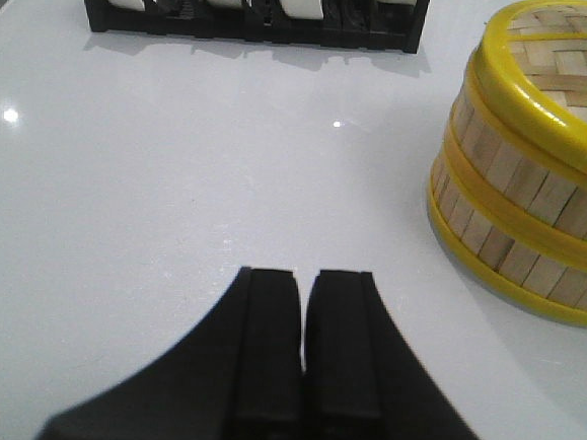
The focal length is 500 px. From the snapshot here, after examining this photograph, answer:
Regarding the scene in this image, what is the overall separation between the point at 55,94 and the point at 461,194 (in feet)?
1.340

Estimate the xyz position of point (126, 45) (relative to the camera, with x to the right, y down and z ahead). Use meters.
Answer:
(-0.197, -0.206, 0.584)

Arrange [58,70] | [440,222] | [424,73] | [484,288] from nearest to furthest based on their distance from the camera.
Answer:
[484,288]
[440,222]
[58,70]
[424,73]

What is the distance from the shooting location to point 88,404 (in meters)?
0.071

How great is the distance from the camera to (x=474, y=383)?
323 mm

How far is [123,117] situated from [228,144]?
11.1cm

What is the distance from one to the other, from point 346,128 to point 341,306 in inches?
16.41

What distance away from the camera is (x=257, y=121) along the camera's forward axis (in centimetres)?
50.0

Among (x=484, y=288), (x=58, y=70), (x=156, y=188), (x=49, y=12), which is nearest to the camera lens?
(x=484, y=288)

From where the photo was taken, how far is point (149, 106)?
504mm

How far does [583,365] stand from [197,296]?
26.6 centimetres

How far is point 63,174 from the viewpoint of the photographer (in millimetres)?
430

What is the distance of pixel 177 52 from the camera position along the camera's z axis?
1.904 feet

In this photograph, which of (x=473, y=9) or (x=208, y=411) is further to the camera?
(x=473, y=9)

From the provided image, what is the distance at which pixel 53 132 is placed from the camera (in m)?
0.467

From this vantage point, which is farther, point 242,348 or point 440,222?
point 440,222

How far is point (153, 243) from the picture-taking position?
385 millimetres

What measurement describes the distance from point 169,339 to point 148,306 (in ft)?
0.100

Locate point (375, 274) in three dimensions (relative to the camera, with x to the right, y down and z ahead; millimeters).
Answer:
(62, 41, 377)

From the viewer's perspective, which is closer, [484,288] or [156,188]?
[484,288]

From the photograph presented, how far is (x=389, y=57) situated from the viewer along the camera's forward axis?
0.604 m

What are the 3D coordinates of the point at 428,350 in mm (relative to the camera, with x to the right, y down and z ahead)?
(90, 87, 338)

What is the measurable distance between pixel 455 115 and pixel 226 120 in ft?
0.749
